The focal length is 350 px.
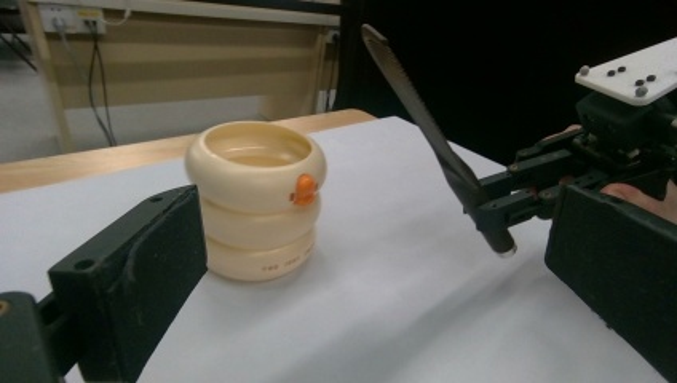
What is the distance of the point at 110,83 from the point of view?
1.335m

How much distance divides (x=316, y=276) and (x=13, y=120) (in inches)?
93.96

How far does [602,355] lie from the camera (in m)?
0.266

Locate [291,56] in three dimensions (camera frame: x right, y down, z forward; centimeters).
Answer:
(-24.3, -69.7, 178.5)

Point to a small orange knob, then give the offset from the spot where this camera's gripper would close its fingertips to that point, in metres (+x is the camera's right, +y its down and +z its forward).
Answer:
(304, 189), offset (-0.033, -0.004, 0.122)

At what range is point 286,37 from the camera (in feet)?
5.623

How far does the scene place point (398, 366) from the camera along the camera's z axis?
0.233m

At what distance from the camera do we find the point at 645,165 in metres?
0.228

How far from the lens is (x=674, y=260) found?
6.4 centimetres

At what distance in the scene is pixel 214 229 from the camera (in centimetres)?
24.5

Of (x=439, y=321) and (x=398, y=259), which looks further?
(x=398, y=259)

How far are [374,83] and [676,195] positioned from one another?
1370 millimetres

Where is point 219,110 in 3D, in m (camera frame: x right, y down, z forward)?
(-0.799, -0.543, 2.324)

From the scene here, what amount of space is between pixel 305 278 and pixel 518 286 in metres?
0.196

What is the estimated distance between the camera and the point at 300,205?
9.56 inches

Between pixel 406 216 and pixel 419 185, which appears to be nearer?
pixel 406 216

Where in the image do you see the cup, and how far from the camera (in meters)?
[254, 209], 0.231 meters

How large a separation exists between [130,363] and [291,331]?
0.194 metres

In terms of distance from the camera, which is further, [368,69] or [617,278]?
[368,69]
